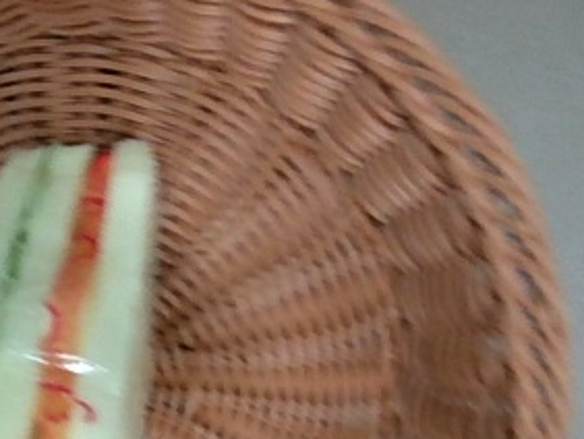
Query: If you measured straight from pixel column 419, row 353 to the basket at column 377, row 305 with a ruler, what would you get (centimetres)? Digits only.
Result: 2.0
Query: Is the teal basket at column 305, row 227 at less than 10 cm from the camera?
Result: not in the image
